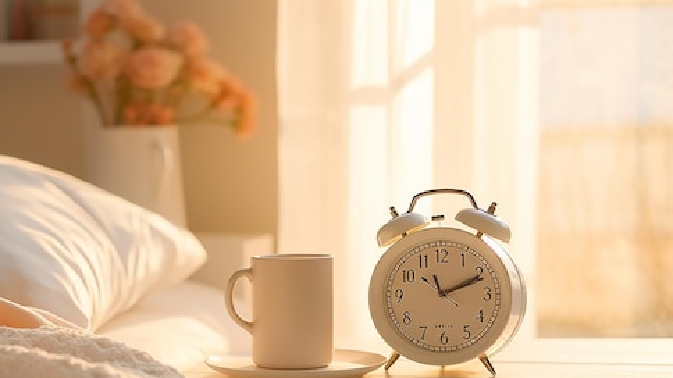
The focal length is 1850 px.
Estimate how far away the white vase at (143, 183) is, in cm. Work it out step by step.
Edge pixels: (172, 126), (173, 222)
Physical size ≈ 12.6 cm
Size in pixels = sqrt((173 - 172)^2 + (222 - 126)^2) = 96 px
Distance from the camera = focal length * physical size / size in pixels = 1850 * 12.6 / 96 = 242.8 cm
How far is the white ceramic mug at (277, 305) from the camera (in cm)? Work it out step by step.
Edge pixels: (279, 254), (279, 369)
Physical size ≈ 9.8 cm
Size in pixels = 369 - 254 = 115 px
Distance from the camera = focal length * physical size / size in pixels = 1850 * 9.8 / 115 = 157.7 cm
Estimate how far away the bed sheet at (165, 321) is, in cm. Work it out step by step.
Edge pixels: (106, 337), (219, 289)
Physical size ≈ 12.5 cm
Size in pixels = sqrt((219 - 106)^2 + (337 - 289)^2) = 123 px
Distance from the camera = focal length * physical size / size in pixels = 1850 * 12.5 / 123 = 188.0 cm
